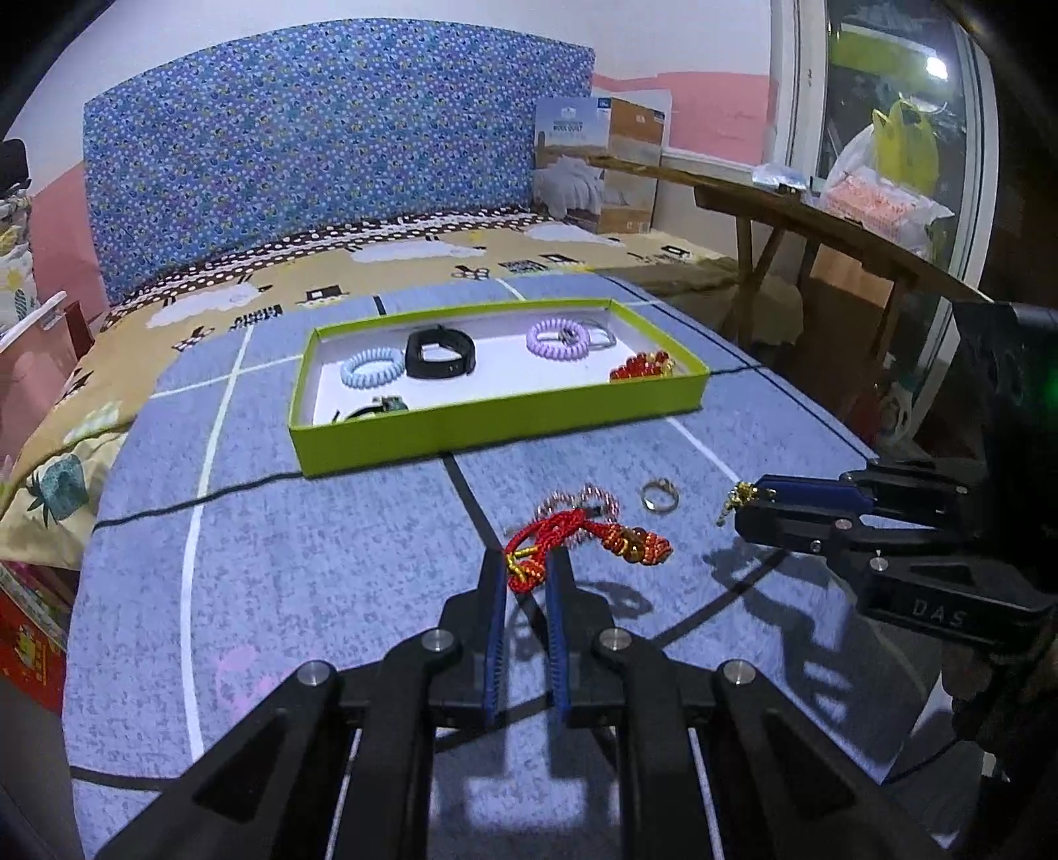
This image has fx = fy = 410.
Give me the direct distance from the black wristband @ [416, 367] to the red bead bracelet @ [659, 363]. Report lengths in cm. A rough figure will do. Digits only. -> 18
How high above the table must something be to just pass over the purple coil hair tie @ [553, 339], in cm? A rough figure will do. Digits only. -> 2
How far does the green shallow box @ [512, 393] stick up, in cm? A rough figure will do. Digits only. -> 3
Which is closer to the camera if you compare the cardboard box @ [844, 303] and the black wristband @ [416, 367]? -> black wristband
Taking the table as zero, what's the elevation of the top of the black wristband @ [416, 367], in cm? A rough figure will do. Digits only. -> 2
